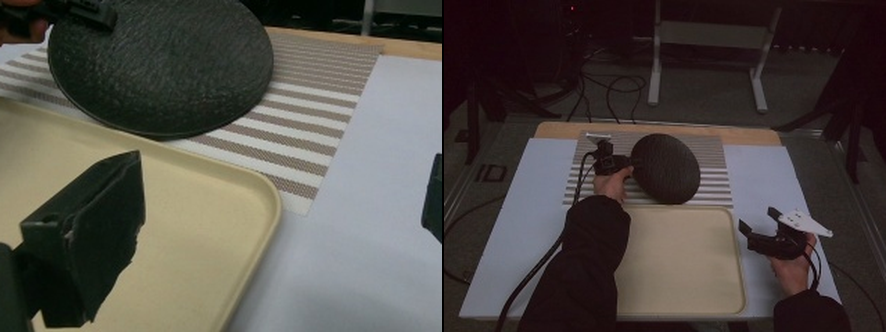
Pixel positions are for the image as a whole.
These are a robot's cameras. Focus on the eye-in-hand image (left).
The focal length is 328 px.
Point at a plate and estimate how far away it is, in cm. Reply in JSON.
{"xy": [166, 53], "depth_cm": 32.4}
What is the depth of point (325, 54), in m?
0.379
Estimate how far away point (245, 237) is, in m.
0.193
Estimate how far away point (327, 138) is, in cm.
26.1
